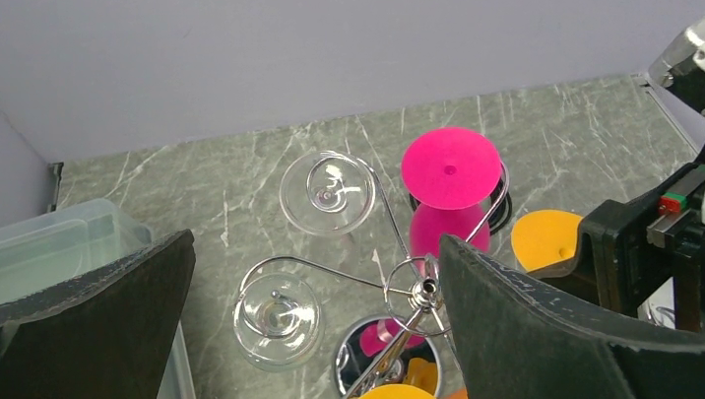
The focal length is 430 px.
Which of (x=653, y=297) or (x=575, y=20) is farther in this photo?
(x=575, y=20)

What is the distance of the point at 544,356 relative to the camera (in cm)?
7.8

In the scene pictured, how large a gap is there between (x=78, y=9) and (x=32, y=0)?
0.163 feet

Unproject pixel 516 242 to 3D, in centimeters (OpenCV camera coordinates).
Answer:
(11.6, 3.1, 30.9)

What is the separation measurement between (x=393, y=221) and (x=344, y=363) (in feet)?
0.734

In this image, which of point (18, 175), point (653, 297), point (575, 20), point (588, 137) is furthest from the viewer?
point (588, 137)

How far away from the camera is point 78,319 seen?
8.0cm

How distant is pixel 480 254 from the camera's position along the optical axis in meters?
0.120

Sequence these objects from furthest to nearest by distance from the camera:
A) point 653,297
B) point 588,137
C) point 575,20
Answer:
1. point 588,137
2. point 575,20
3. point 653,297

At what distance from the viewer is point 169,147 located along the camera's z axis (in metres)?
0.749

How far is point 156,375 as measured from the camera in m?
0.117

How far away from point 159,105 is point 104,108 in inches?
3.33

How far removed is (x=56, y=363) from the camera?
7.4 cm

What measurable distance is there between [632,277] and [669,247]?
20 mm

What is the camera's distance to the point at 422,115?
31.60 inches

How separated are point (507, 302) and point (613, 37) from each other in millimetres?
877

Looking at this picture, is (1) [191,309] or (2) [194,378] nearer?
(2) [194,378]

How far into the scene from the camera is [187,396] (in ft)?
1.492

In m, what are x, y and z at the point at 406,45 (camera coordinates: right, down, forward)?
(0.087, -0.252, 0.696)

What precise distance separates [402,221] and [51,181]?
0.612m

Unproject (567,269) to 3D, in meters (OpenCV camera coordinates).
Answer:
(0.112, 0.036, 0.227)

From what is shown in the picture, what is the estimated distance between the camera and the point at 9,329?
64 mm

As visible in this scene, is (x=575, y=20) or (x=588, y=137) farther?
(x=588, y=137)
